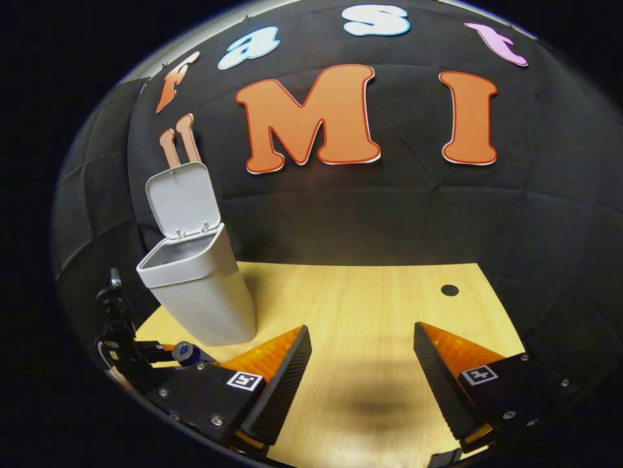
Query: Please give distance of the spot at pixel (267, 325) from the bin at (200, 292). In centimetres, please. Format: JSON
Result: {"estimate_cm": 21.3}
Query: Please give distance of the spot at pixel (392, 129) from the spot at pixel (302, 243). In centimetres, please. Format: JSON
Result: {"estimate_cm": 43.3}
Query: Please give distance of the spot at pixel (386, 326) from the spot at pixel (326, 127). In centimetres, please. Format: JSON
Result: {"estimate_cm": 52.9}
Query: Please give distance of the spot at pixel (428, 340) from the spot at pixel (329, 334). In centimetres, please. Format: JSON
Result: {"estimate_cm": 37.7}
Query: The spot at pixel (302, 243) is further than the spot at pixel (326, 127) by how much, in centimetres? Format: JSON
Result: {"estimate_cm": 21.7}
